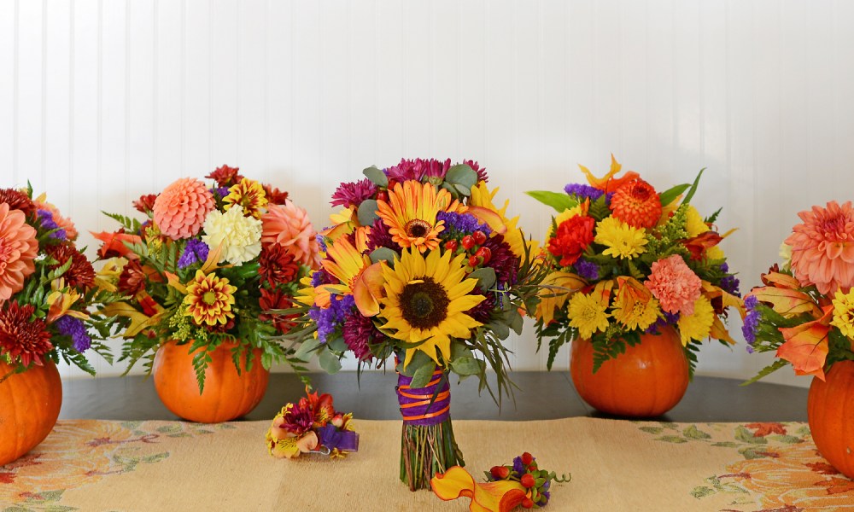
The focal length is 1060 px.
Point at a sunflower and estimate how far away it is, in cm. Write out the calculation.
Location: (429, 302)
Opposite edges: (417, 250), (438, 363)
Size in pixels = sqrt((438 - 417)^2 + (363 - 250)^2) = 115 px
Real size: about 11.4 cm
Depth = focal length * real size / size in pixels = 1060 * 11.4 / 115 = 105.1 cm
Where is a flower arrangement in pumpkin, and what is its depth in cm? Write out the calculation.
Location: (207, 268)
Opposite edges: (107, 312), (308, 220)
Size in pixels = sqrt((308 - 107)^2 + (312 - 220)^2) = 221 px
Real size: about 28.2 cm
Depth = focal length * real size / size in pixels = 1060 * 28.2 / 221 = 135.3 cm
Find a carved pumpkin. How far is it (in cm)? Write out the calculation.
Location: (633, 376)
Opposite edges: (572, 381), (687, 371)
Size in pixels = sqrt((687 - 572)^2 + (381 - 371)^2) = 115 px
Real size: about 15.0 cm
Depth = focal length * real size / size in pixels = 1060 * 15.0 / 115 = 138.3 cm
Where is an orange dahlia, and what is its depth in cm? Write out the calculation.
Location: (183, 208)
Opposite edges: (163, 233), (202, 183)
Size in pixels = sqrt((202 - 163)^2 + (233 - 183)^2) = 63 px
Real size: about 8.1 cm
Depth = focal length * real size / size in pixels = 1060 * 8.1 / 63 = 136.3 cm
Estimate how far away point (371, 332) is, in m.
1.051
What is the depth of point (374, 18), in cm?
163.8
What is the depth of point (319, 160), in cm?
164.2
